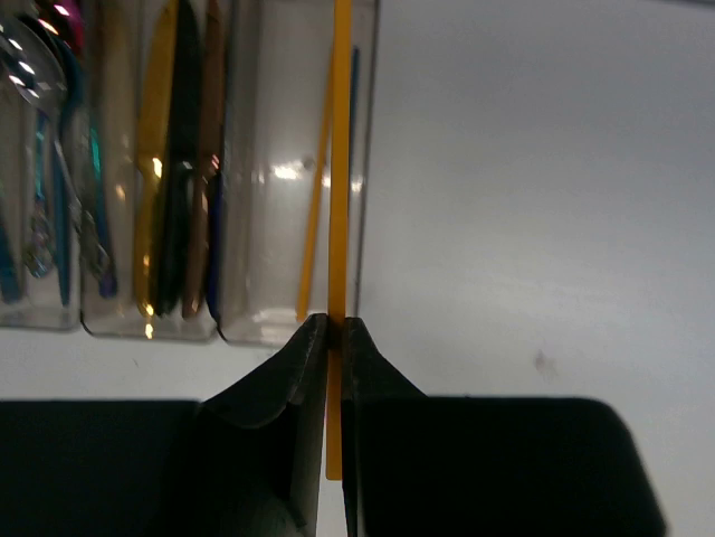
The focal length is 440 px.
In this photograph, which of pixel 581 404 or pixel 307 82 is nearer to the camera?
pixel 581 404

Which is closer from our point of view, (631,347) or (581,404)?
(581,404)

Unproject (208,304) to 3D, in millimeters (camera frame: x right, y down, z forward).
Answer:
(-101, 20, 304)

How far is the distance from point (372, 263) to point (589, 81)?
196 mm

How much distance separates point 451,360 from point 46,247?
0.968 feet

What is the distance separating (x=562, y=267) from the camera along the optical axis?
1.000ft

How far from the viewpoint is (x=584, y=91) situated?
0.30 m

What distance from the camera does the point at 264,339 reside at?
30.7 cm

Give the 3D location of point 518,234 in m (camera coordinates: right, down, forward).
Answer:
(0.116, -0.029, 0.304)

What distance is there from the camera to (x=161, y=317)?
0.30 m

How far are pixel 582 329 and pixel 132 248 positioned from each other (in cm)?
32.1

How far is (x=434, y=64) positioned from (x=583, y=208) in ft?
0.47

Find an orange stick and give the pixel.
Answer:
[341, 168]

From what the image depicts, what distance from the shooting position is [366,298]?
12.04 inches

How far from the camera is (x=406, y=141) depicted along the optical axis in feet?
0.99

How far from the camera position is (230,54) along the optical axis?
0.29 m

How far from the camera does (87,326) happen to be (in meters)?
0.31

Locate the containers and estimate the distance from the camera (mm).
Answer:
[263,324], 306 mm
